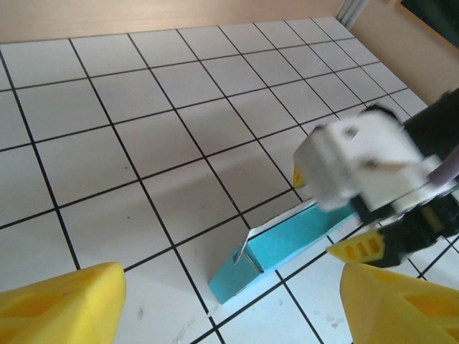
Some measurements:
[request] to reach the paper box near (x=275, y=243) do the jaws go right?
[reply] Yes.
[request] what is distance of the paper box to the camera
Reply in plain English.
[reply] From where the picture was taken, the paper box is about 22.9 cm away.
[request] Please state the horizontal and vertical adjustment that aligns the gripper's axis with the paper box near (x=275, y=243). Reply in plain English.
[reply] The sideways and vertical offset from the gripper's axis to the paper box near (x=275, y=243) is 3.6 cm to the right and 8.0 cm down.
